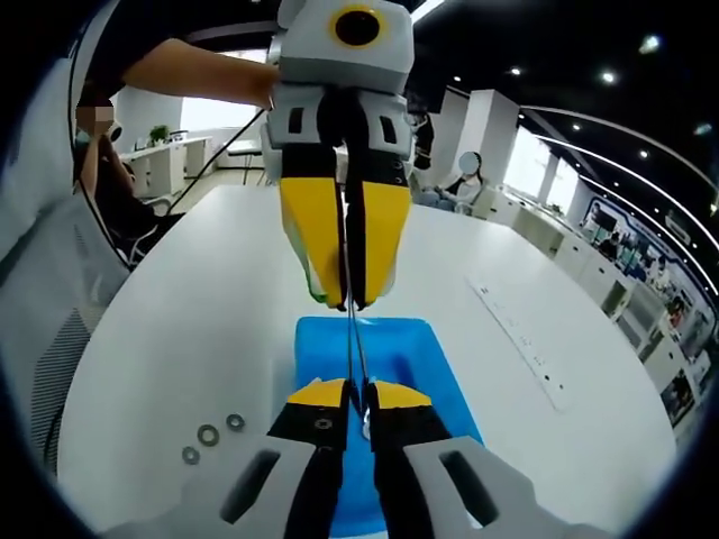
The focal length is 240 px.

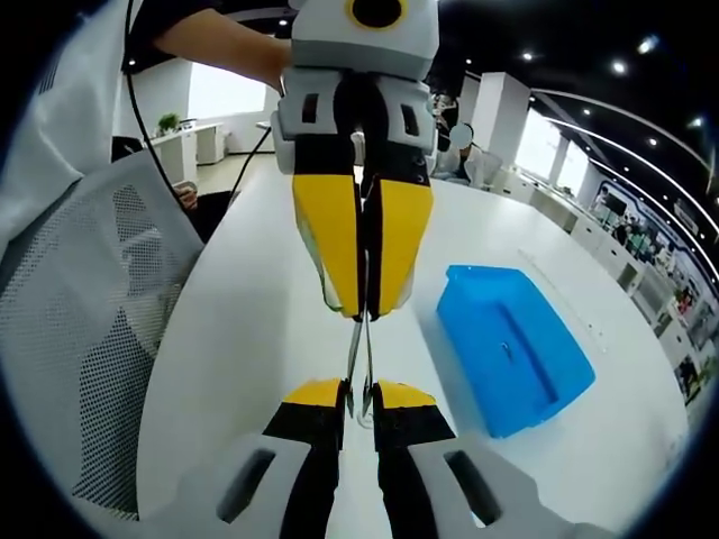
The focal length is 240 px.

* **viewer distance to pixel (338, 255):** 78 mm.
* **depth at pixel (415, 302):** 255 mm.
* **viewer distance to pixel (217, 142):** 3007 mm.
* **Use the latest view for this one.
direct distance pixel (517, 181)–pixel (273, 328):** 3572 mm.
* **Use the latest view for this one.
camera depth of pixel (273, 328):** 198 mm.
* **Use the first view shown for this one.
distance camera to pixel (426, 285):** 373 mm.
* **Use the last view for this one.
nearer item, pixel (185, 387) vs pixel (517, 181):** Pixel (185, 387).
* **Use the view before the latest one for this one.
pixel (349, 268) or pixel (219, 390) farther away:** Pixel (219, 390).
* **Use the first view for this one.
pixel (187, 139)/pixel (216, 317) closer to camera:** Pixel (216, 317).
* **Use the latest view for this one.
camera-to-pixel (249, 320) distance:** 199 mm.
